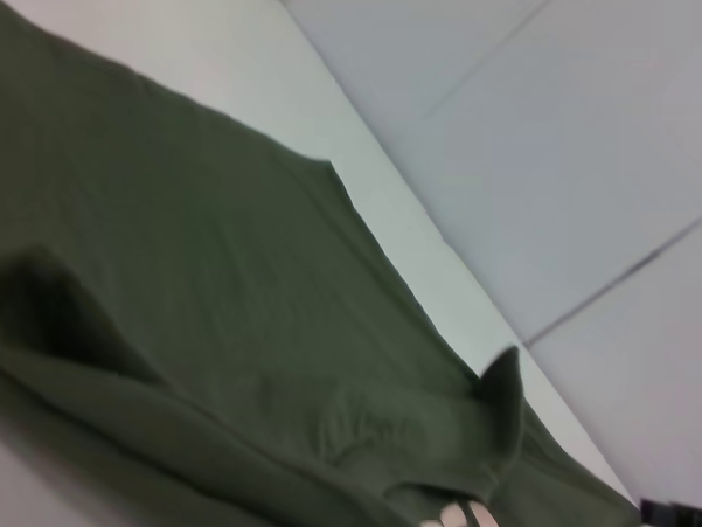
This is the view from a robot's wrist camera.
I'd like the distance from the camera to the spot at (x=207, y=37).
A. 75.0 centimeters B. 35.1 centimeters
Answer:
A
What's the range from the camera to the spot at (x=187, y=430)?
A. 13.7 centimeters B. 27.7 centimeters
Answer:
B
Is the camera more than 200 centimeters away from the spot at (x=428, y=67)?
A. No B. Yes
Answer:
A
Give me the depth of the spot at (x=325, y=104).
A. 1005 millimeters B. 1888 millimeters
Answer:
A
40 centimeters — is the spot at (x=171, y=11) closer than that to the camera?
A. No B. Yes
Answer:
A
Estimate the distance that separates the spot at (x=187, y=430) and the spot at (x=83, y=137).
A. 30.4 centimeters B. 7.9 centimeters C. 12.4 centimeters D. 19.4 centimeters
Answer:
D
